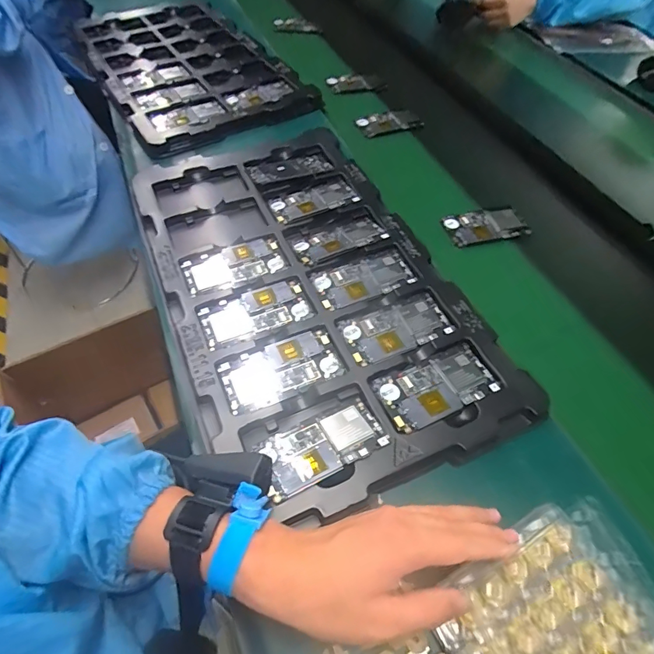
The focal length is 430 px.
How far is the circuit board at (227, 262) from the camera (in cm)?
54.8
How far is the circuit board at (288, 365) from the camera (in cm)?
45.9
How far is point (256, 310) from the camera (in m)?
0.50
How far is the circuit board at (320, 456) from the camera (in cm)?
40.6
